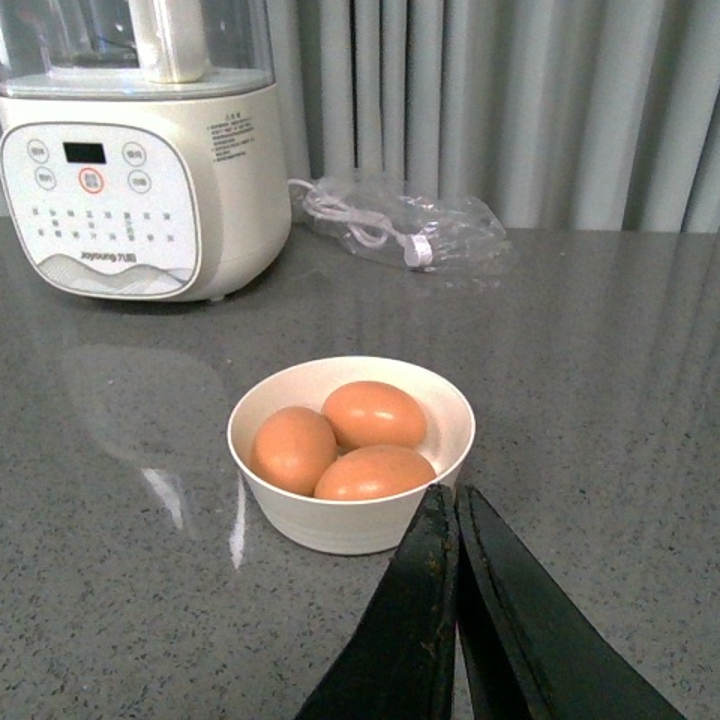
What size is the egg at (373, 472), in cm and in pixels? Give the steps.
Physical size ≈ 5.0 cm
Edges: (319, 480), (429, 464)
Size in the image = √((429 - 319)² + (480 - 464)²) = 111 px
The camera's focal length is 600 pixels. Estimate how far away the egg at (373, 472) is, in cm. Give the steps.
Distance = focal length · physical size / size in the image = 600 · 5.0 / 111 = 27.0 cm
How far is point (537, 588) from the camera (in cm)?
7.3
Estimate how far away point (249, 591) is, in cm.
25.9
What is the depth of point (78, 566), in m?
0.27
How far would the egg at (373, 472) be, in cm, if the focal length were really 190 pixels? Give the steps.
Distance = focal length · physical size / size in the image = 190 · 5.0 / 111 = 8.6 cm
